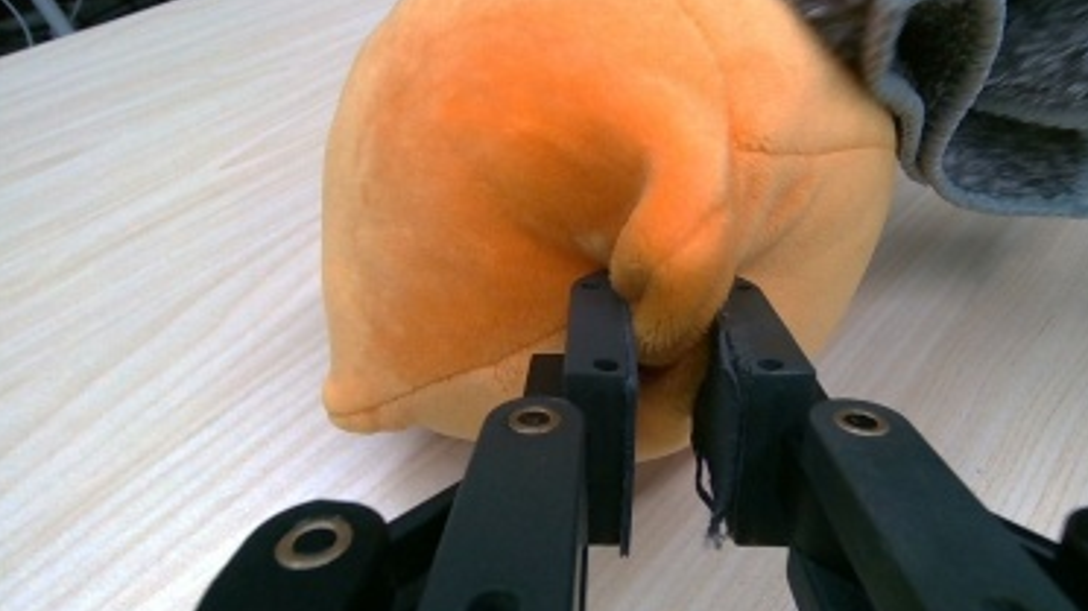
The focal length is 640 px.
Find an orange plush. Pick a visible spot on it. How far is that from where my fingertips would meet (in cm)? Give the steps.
Where the fingertips would meet: pixel (660, 334), depth ≈ 11.4 cm
Orange plush: pixel (603, 118), depth ≈ 11.0 cm
Ahead = object depth − fingertip depth = 11.0 − 11.4 = -0.4 cm
Right of the fingertips ≈ -1.0 cm
Down from the fingertips ≈ -3.8 cm
Distance = √(ahead² + right² + down²) = √((-0.4)² + (-1.0)² + (-3.8)²) = 3.9 cm
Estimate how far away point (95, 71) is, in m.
0.30
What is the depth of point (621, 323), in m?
0.09
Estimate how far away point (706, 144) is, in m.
0.09
